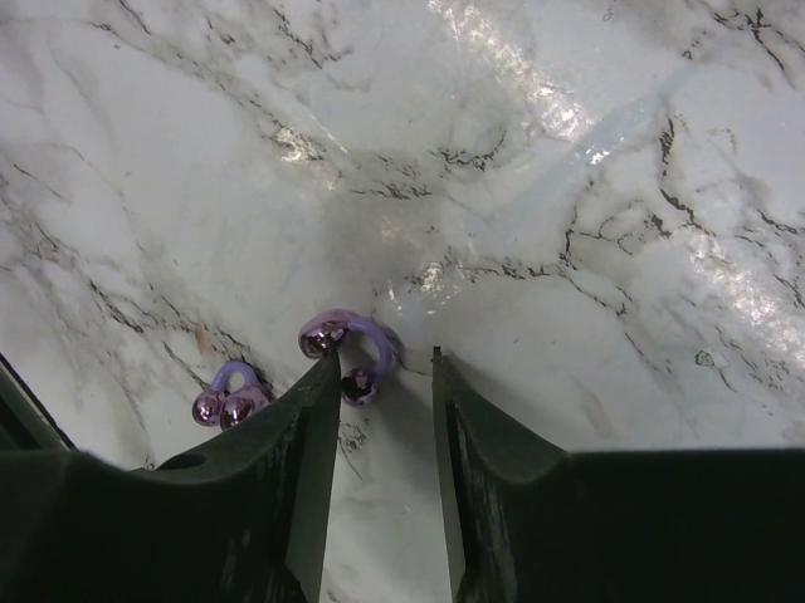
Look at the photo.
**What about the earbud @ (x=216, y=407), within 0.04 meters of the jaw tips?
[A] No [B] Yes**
A

